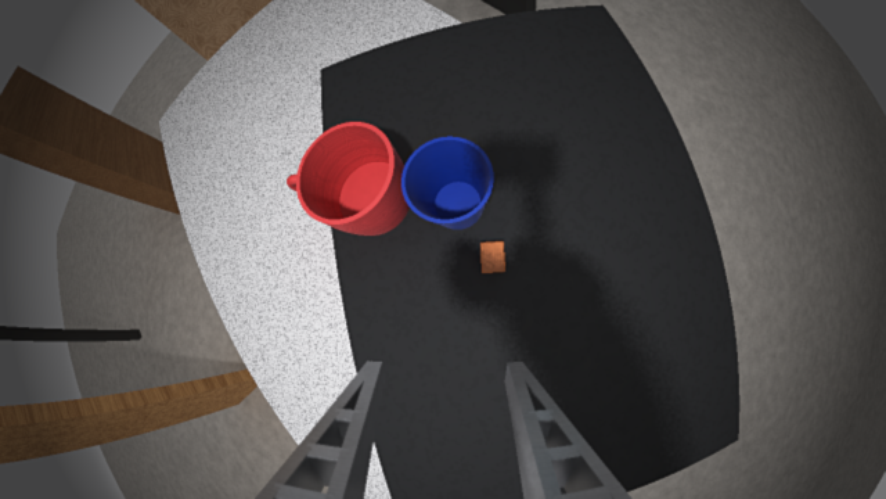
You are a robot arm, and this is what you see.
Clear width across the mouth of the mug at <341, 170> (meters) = 0.088 m
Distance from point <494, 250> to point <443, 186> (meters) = 0.085 m
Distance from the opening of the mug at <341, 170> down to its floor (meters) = 0.074 m
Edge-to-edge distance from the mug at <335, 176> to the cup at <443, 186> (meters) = 0.006 m
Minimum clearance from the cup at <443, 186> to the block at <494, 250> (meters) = 0.019 m
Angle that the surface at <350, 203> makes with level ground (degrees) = 0°
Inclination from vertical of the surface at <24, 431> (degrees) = 0°
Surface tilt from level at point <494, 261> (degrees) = 0°
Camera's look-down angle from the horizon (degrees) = 77°
